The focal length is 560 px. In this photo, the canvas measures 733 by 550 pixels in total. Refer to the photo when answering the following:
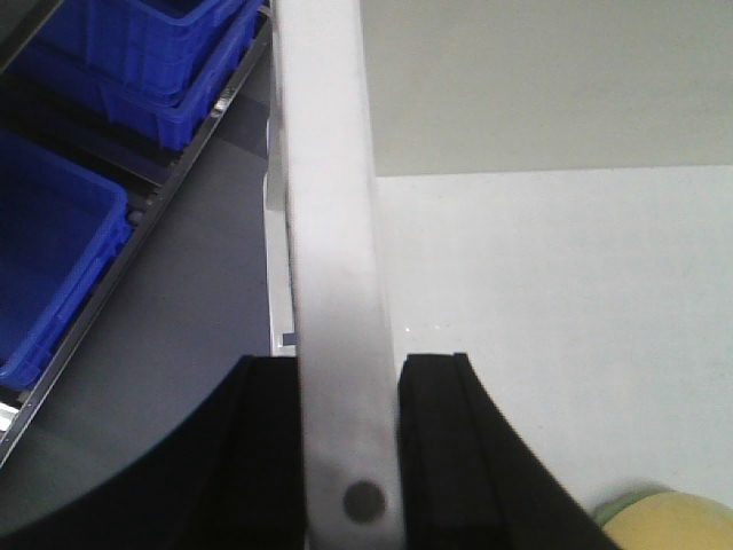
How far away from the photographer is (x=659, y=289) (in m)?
0.34

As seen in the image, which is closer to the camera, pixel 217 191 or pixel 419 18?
pixel 419 18

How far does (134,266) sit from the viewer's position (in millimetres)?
1157

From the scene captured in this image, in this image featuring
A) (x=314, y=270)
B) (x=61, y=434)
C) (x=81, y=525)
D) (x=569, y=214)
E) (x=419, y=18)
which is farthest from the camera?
(x=61, y=434)

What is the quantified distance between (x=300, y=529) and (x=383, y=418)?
20mm

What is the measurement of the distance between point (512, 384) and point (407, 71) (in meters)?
0.18

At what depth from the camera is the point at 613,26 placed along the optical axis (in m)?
0.25

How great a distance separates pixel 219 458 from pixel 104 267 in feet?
3.12

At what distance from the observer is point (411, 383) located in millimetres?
95

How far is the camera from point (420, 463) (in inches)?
3.10

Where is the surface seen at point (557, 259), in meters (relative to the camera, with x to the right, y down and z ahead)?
(0.119, 0.006, 0.331)

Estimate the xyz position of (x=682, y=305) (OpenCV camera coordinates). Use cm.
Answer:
(20.1, 3.4, 34.8)

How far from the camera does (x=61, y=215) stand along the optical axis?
109.7 cm

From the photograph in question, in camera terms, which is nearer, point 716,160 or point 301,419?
point 301,419

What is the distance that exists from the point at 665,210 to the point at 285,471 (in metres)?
0.34

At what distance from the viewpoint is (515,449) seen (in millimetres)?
83

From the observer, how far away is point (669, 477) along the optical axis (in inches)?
12.47

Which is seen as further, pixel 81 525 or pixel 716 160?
pixel 716 160

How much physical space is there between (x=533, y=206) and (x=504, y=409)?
0.417ft

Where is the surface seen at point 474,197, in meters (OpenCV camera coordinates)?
(0.073, -0.031, 0.339)

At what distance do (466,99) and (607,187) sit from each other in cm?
12.8

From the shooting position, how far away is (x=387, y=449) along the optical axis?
0.274 feet

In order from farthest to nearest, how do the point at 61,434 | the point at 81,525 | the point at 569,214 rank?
the point at 61,434
the point at 569,214
the point at 81,525
